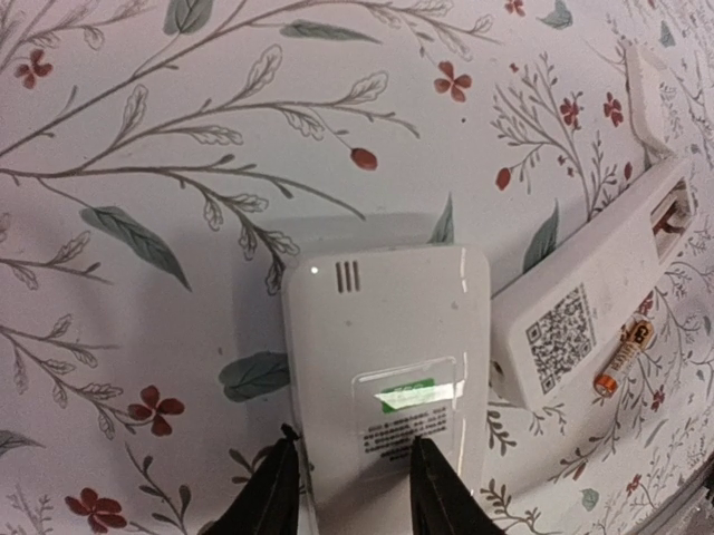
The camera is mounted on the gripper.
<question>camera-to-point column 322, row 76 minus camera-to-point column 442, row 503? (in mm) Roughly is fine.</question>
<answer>35mm</answer>
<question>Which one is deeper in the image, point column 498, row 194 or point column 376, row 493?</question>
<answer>point column 498, row 194</answer>
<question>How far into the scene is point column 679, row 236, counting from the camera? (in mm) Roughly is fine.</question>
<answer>132mm</answer>
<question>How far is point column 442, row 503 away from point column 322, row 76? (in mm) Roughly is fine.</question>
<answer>108mm</answer>
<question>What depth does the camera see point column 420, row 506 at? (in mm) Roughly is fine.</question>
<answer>79mm</answer>
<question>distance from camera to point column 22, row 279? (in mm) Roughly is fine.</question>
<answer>75mm</answer>
